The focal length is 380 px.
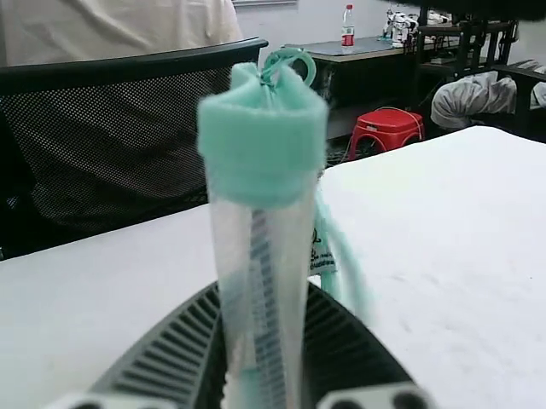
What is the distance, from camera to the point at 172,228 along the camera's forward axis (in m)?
0.417

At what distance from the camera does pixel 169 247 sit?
0.389 meters

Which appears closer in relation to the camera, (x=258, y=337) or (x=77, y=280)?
(x=258, y=337)

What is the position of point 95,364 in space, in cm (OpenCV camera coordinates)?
(-12.9, 11.7, 27.8)

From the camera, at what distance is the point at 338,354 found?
0.092 m

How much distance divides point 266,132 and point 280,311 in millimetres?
46

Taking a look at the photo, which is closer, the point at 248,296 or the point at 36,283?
the point at 248,296

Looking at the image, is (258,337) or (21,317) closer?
(258,337)

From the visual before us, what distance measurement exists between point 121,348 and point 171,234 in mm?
142

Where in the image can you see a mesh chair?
[102,112]

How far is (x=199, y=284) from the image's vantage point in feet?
1.096

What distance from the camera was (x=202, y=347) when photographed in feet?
0.307

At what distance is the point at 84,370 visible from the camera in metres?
0.275

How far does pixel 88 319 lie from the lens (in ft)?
1.047

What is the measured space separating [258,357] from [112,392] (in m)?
0.037

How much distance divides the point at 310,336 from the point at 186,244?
0.305m

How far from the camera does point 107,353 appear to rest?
0.935ft

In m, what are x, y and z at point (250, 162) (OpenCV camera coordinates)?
(-0.005, -0.008, 0.081)
